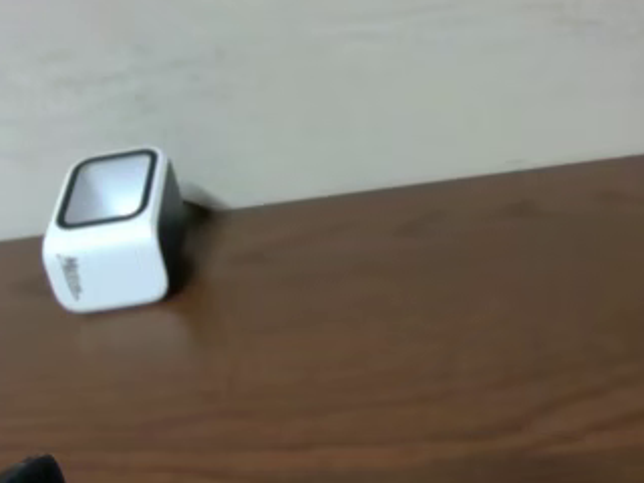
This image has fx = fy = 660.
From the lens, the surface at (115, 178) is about 21.4 inches away.
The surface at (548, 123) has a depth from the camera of 23.2 inches.
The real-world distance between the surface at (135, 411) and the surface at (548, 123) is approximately 16.8 inches.
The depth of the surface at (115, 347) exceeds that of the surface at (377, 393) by 4.0 inches.
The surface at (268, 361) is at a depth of 16.6 inches.
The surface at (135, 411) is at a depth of 16.0 inches.
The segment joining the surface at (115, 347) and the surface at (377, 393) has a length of 8.1 inches.
